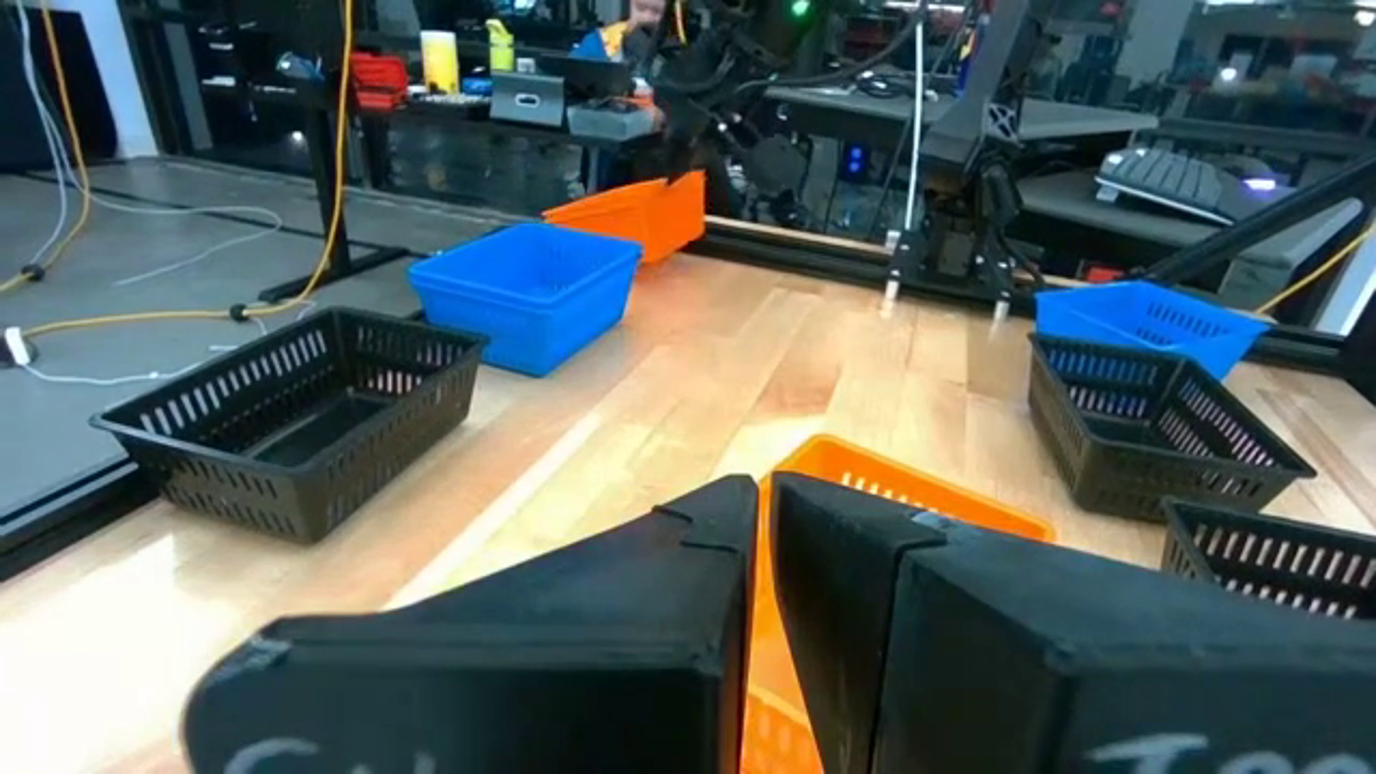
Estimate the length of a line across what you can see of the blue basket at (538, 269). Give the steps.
Physical span ≈ 17.3 cm
Opposite edges: (408, 273), (619, 316)
Span in pixels = √((619 − 408)² + (316 − 273)²) = 215 px
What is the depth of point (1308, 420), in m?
0.565
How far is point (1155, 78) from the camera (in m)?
2.550
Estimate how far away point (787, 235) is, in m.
0.823
